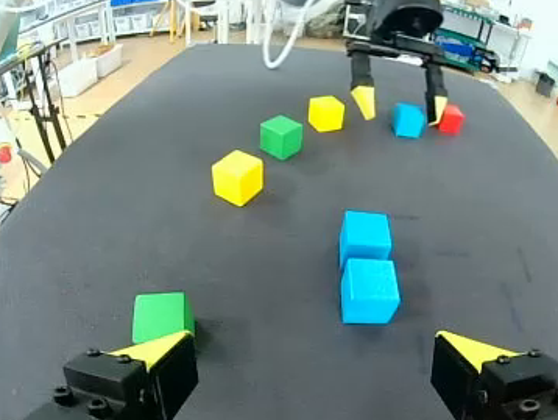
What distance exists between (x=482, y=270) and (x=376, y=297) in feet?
0.380

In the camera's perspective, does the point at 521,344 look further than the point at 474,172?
No

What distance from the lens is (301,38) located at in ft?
11.874

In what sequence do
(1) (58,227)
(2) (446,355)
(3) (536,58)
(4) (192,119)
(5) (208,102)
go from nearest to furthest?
(2) (446,355), (1) (58,227), (4) (192,119), (5) (208,102), (3) (536,58)

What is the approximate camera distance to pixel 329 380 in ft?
0.550

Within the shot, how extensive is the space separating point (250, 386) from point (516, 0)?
16.734 feet

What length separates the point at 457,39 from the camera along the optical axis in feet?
10.463

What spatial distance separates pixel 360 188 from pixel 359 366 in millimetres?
168

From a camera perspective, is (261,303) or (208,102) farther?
(208,102)

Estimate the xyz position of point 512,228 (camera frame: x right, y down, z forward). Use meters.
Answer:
(0.222, 0.017, 0.259)

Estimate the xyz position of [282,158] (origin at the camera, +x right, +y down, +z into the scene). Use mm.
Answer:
(3, -50, 321)

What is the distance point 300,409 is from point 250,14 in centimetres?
256.1

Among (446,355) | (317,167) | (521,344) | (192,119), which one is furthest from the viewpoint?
(192,119)

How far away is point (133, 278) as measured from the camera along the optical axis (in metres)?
0.216

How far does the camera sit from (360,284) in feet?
0.598

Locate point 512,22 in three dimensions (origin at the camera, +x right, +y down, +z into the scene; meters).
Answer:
(3.019, -2.616, 3.083)

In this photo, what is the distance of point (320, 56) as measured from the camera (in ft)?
1.932

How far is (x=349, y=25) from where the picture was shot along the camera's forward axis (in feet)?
10.666

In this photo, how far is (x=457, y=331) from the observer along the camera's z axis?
18.6cm

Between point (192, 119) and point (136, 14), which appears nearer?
point (192, 119)

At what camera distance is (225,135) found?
1.175 ft

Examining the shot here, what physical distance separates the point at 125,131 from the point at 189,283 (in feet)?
0.803

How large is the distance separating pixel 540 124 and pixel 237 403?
11.433 ft
